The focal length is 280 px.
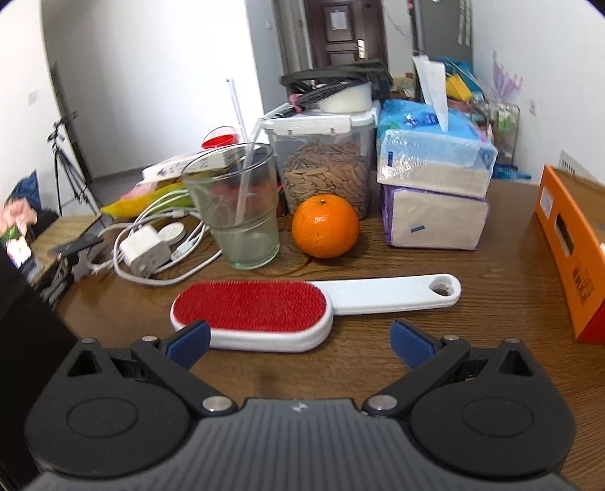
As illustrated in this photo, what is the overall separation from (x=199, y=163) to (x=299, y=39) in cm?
408.1

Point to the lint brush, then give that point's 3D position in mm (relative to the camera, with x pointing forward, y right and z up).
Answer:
(250, 315), at (201, -37, -47)

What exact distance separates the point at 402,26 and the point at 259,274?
456.0 cm

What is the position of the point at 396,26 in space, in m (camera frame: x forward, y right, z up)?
(3.006, 1.400, 3.324)

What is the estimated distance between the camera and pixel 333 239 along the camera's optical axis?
254 millimetres

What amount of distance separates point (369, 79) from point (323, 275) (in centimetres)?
20.8

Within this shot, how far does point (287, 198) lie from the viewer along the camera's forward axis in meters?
0.333

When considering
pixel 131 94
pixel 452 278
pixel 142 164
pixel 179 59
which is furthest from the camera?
pixel 142 164

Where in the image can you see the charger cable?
(151, 249)

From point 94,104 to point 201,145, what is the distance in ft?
5.922

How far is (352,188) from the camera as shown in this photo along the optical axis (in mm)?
297

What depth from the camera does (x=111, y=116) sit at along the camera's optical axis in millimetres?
2539

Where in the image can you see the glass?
[242, 212]

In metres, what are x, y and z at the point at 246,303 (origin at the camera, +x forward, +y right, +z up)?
(0.211, -0.042, -0.039)

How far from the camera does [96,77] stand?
219.8cm

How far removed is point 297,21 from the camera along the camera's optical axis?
3.014 m

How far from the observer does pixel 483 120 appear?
1.498 m

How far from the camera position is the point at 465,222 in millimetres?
239

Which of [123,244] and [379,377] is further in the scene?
[123,244]

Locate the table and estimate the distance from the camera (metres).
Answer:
(473,302), 0.211 metres

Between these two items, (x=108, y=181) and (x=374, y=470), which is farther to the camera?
(x=108, y=181)
